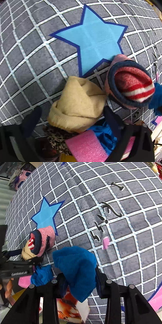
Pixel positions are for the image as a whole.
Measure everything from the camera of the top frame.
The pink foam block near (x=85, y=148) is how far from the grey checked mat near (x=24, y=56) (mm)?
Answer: It comes to 167 mm.
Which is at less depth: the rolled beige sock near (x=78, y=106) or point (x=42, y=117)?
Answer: The nearer one is the rolled beige sock near (x=78, y=106).
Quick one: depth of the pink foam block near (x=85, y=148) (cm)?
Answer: Roughly 7.4 cm from the viewpoint.
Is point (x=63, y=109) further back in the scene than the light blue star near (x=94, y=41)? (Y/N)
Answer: N
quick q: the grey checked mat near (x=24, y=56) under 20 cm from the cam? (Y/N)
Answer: Y
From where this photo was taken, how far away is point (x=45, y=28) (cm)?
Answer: I'd say 9.0 cm.
